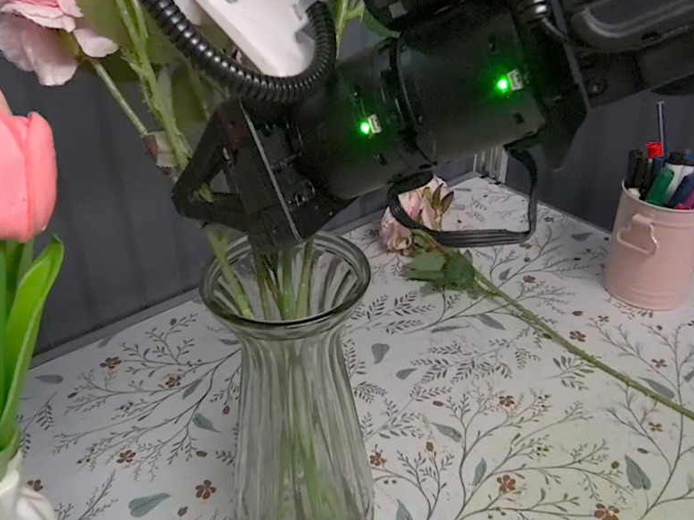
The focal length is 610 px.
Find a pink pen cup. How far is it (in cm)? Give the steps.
Position in the image: (659, 236)
Endpoints: (642, 307), (667, 208)
Span in pixels = sqrt((667 - 642)^2 + (307 - 208)^2) = 102 px
Actual span: about 10.8 cm
Depth = focal length * actual span / span in pixels = 610 * 10.8 / 102 = 64.6 cm
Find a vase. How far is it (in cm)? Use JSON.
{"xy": [286, 296], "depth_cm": 36.2}
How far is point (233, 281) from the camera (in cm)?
35.7
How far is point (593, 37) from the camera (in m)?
0.187
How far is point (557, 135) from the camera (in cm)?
22.2
